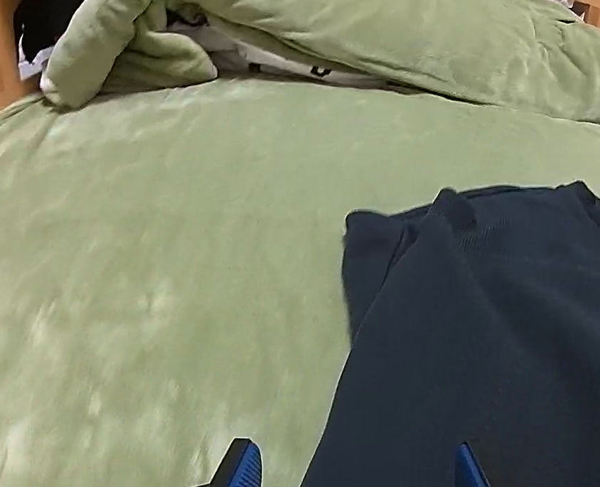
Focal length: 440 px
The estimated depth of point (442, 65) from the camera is 55 centimeters.
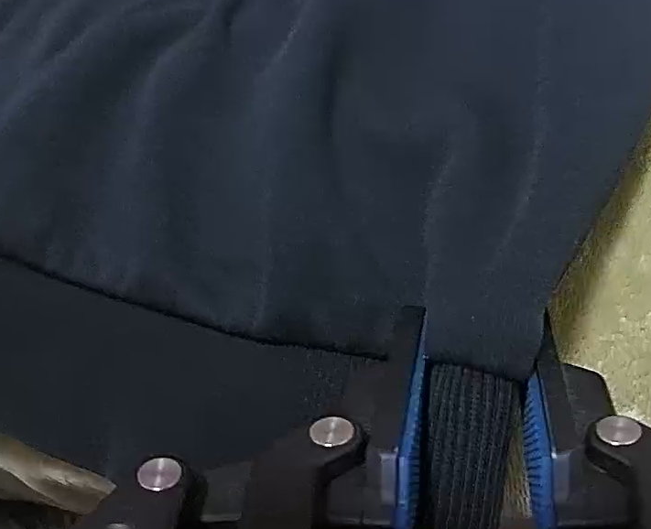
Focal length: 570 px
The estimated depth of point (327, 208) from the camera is 15 centimeters.
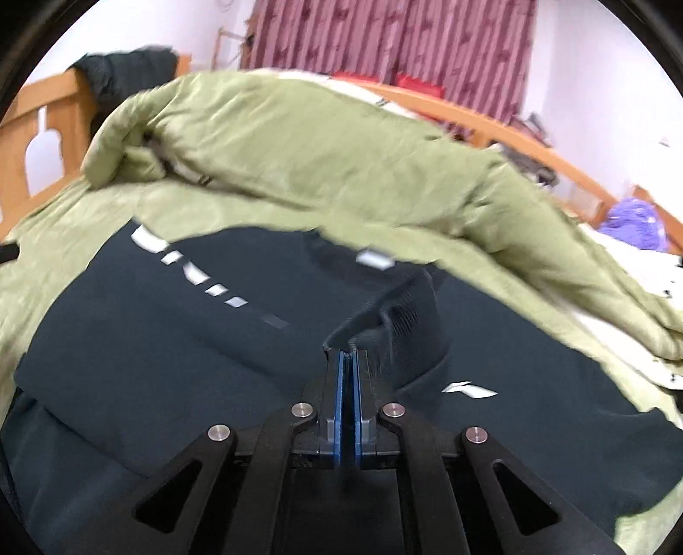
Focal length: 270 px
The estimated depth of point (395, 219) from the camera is 42 centimeters.
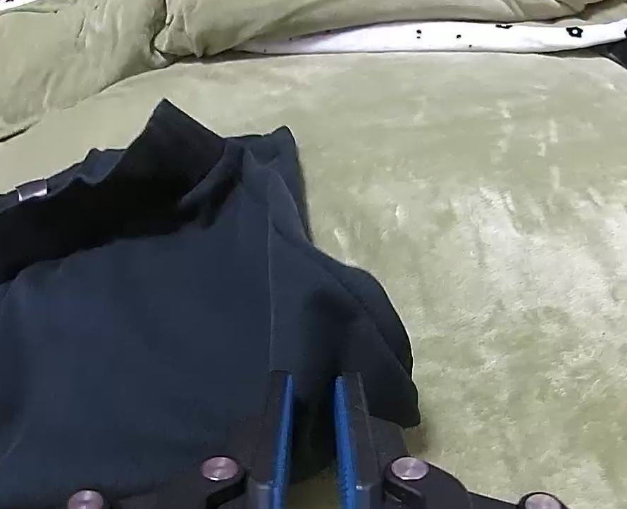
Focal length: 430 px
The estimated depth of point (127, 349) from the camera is 21 centimeters.
